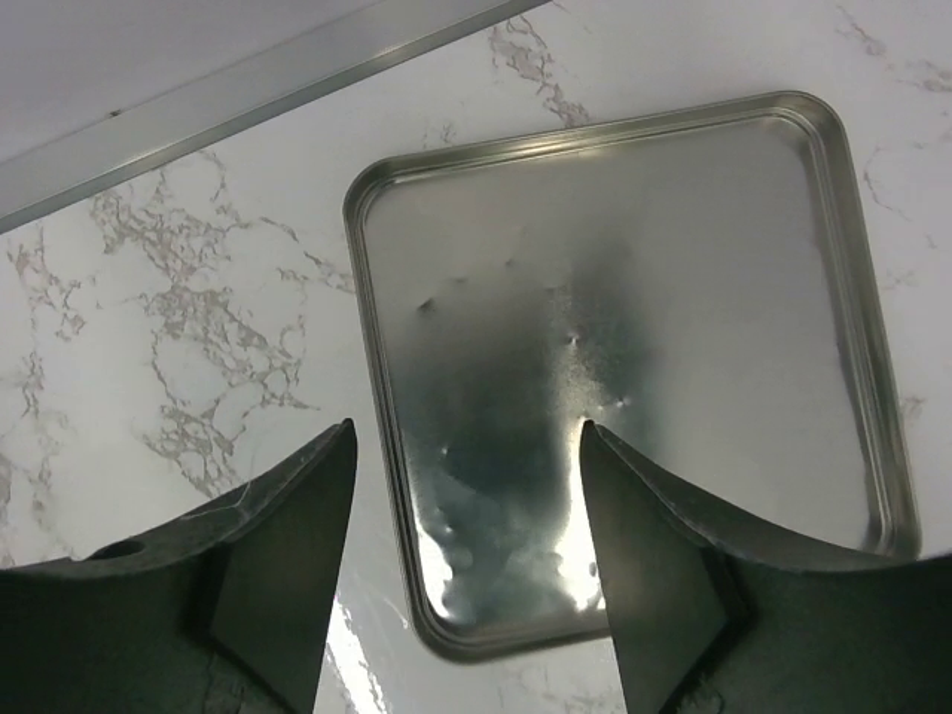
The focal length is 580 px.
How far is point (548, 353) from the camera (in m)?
0.222
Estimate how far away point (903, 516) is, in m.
0.217
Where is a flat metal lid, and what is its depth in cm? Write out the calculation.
Pixel: (625, 268)
Edge pixels: (379, 419), (883, 333)
Size in the image = √((883 − 379)² + (419 − 333)²) = 511 px
Physical size ≈ 19.5 cm
Depth = focal length × physical size ÷ size in the image = 580 × 19.5 ÷ 511 = 22.1 cm
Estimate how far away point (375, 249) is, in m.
0.224
